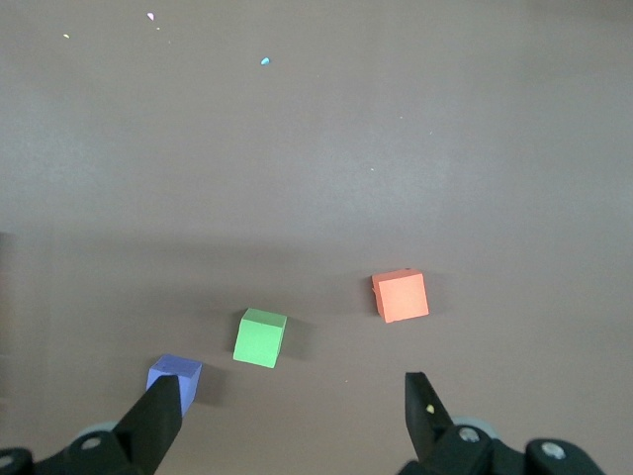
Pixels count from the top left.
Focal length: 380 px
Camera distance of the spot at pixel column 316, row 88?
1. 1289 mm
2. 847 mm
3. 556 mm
3. 556 mm

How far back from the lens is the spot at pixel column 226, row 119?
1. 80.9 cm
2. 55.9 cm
2. 55.9 cm

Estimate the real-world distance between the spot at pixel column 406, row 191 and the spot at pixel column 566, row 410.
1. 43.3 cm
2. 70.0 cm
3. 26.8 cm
1. 43.3 cm

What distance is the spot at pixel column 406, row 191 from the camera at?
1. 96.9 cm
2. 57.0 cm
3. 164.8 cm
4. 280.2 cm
2. 57.0 cm

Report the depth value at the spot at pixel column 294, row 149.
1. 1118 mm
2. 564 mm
2. 564 mm

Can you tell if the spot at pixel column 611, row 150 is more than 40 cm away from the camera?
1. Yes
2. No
1. Yes

